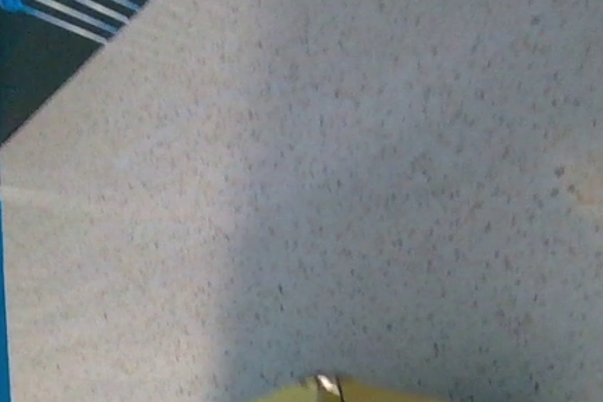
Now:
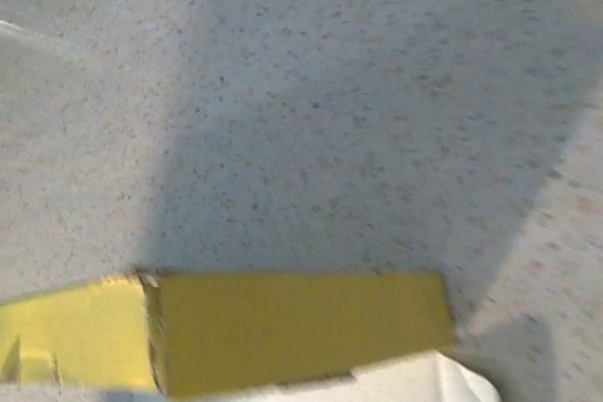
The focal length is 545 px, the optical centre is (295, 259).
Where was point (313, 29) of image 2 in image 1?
[371, 250]
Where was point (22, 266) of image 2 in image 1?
out of view
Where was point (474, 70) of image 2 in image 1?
[550, 308]
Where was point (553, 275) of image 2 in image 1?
out of view
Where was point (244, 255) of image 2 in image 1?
out of view
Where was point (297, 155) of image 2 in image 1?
[372, 370]
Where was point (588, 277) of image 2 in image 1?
out of view
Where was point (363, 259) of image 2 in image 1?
out of view
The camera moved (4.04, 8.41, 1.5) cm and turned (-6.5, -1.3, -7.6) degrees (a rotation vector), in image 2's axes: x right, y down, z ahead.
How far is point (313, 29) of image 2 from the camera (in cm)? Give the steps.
Same point in image 1: (371, 250)
Lens distortion: small
With the camera's turn undone = (371, 250) rotated by (6.5, 1.3, 7.6) degrees = (389, 199)
Parallax in y = 199 − 29 = 170 px
Pixels from centre = 199 − 259 = -60 px
Depth = (focal length × move down − pixels from centre × move ahead) / parallax = (545 × 8.41 − (-60) × 1.5) / 170 = (4583.45 − (-90)) / 170 = 4673.45 / 170 = 27.5 cm
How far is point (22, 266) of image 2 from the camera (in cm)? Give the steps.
Same point in image 1: out of view, so can't triangulate
Estimated depth ≈ 51.1 cm
